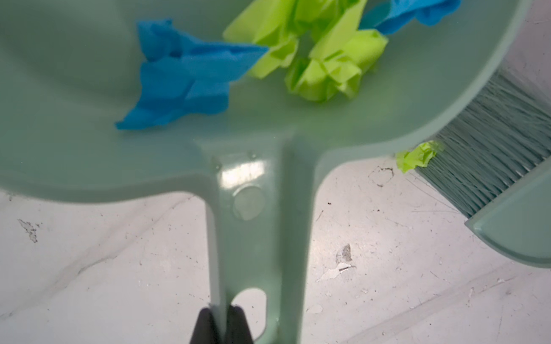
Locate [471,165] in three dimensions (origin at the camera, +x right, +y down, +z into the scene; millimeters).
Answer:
(142, -5, 245)

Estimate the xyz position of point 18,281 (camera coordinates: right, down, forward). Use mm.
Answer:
(-285, 116, 274)

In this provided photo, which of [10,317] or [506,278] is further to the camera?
[506,278]

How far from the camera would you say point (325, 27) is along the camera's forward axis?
0.09m

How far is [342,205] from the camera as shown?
31.7 cm

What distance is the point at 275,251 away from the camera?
85 millimetres

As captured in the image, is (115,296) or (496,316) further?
(496,316)

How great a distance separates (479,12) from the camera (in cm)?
8.7

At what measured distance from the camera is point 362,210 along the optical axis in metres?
0.32

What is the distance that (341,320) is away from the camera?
0.35 meters

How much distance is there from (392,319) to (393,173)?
15.9 centimetres

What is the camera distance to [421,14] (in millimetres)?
93

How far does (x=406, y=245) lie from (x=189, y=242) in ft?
0.76

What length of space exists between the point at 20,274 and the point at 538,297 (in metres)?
0.57

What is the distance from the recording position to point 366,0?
0.10 m

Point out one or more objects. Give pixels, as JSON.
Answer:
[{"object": "dustpan", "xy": [0, 45]}]

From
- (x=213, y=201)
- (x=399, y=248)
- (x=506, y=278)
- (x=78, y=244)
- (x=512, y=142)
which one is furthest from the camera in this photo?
(x=506, y=278)
